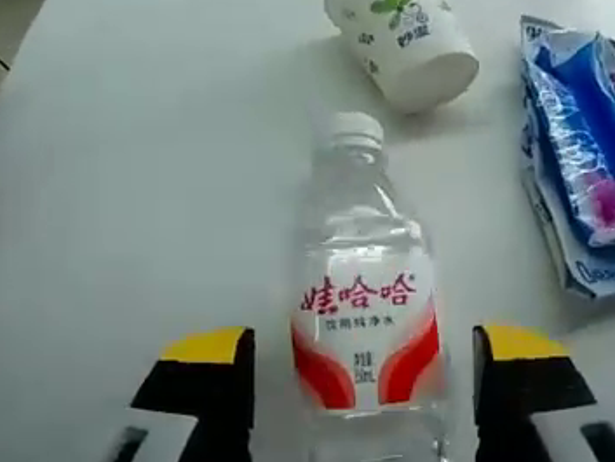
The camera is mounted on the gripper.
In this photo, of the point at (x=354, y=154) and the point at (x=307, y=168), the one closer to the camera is the point at (x=354, y=154).
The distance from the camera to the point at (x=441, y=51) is 15.0 cm.
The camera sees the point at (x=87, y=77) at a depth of 22.0 cm.
